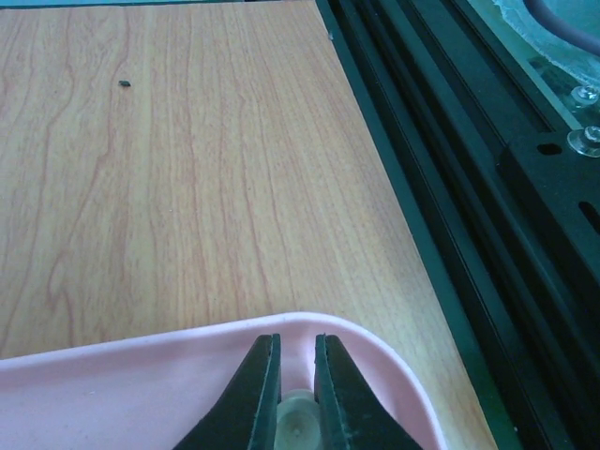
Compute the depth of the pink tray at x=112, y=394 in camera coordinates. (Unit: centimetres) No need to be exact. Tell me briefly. Seen from the camera, the pink tray at x=112, y=394 lies at a depth of 10 centimetres.
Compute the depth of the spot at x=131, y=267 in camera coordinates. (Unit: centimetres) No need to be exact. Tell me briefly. Seen from the camera, the spot at x=131, y=267 lies at a depth of 12 centimetres.
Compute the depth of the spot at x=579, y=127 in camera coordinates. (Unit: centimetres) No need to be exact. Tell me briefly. Seen from the camera, the spot at x=579, y=127 lies at a depth of 17 centimetres.
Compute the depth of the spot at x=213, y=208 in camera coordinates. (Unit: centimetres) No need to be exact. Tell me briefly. Seen from the camera, the spot at x=213, y=208 lies at a depth of 14 centimetres.
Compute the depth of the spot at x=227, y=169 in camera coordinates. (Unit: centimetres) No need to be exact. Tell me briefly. Seen from the camera, the spot at x=227, y=169 lies at a depth of 15 centimetres.
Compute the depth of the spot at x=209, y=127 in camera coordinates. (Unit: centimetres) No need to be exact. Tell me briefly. Seen from the camera, the spot at x=209, y=127 lies at a depth of 16 centimetres.
